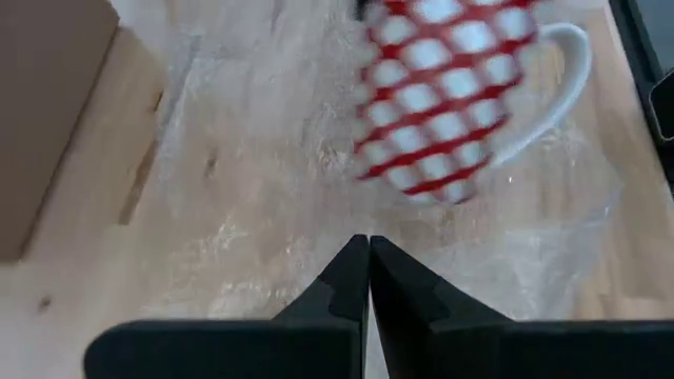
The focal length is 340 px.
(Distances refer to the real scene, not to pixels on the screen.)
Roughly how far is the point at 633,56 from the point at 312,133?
0.260 metres

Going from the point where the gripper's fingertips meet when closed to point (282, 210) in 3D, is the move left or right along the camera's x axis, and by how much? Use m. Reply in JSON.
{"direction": "left", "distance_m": 0.050}

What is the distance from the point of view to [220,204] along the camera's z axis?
0.247 meters

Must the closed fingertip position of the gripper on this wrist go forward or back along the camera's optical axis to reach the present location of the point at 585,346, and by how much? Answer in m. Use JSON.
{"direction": "back", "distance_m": 0.075}

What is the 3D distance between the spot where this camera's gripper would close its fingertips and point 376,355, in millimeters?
115

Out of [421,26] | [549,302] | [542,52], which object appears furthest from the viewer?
[542,52]

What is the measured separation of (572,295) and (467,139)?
0.131 metres

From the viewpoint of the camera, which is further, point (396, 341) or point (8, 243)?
point (8, 243)

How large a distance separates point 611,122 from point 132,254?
356 mm

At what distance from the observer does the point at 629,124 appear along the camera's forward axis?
24.3 centimetres

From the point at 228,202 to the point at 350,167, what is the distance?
0.304ft

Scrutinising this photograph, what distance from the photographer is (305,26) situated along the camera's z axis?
1.055 ft

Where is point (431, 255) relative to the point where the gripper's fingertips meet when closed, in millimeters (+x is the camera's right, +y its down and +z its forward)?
(48, 21, 109)

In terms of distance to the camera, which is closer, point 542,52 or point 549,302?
point 549,302

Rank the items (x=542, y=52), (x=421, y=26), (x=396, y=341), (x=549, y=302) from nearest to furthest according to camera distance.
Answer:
(x=396, y=341) → (x=421, y=26) → (x=549, y=302) → (x=542, y=52)

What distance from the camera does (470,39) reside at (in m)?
0.128

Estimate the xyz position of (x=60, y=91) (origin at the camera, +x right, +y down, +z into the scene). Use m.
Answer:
(-0.230, -0.084, 0.278)

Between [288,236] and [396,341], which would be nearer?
[396,341]

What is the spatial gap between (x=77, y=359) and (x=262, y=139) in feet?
0.615

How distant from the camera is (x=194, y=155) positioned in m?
0.269

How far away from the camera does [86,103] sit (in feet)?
1.000

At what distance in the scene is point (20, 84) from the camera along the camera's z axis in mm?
246

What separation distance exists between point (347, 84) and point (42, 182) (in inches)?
9.87

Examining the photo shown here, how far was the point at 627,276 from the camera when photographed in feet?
0.662

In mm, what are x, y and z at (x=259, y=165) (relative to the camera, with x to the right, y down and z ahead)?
(-61, -20, 259)

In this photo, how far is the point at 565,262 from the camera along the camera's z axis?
209 mm

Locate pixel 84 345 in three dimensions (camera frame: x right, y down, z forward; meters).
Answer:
(-0.161, 0.097, 0.212)
